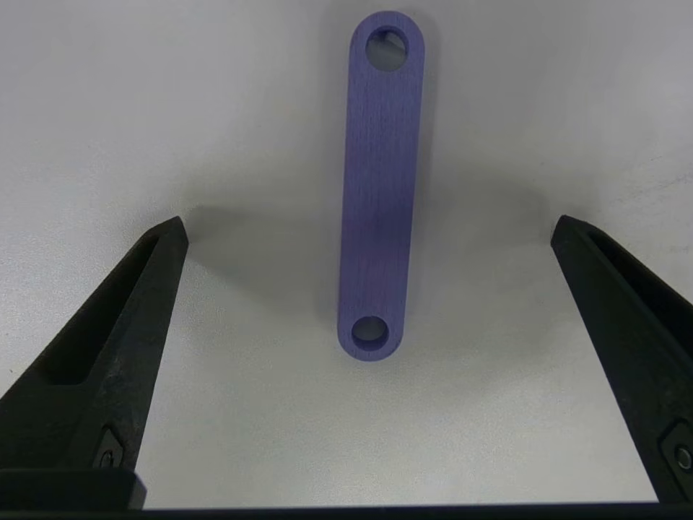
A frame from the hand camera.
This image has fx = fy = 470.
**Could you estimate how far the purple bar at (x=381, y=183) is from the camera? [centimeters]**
11.7 cm from the camera.

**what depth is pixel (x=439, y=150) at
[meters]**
Maybe 0.124 m.

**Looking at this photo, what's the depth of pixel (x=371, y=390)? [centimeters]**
The camera is 13.9 cm from pixel (x=371, y=390).

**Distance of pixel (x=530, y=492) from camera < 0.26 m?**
Yes

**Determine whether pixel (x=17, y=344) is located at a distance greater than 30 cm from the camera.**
No

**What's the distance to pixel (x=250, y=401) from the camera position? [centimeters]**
That's 14.0 cm.

